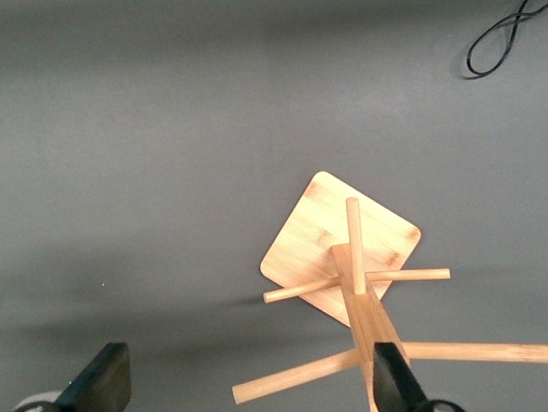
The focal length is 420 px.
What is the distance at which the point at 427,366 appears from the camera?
57.1 cm

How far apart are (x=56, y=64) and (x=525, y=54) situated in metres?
0.625

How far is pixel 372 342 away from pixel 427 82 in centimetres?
40.2

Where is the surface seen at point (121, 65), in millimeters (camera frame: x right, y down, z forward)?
(-208, -193, 566)

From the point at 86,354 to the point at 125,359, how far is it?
0.530 meters

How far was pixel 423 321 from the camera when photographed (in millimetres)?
566

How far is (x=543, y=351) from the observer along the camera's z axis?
0.745 feet

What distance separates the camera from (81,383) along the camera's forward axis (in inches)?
4.73

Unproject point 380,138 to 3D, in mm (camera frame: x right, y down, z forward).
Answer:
(141, -89, 551)

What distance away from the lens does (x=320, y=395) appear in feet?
1.916

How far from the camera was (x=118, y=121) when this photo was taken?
0.572 meters

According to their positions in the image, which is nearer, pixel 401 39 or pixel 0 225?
pixel 401 39

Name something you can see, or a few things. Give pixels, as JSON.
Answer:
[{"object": "peg rack", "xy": [354, 272]}]

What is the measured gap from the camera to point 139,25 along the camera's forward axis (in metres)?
0.560

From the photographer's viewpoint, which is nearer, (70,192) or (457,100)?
(457,100)

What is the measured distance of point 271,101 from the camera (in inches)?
21.92

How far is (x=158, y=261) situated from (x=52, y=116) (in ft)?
0.828
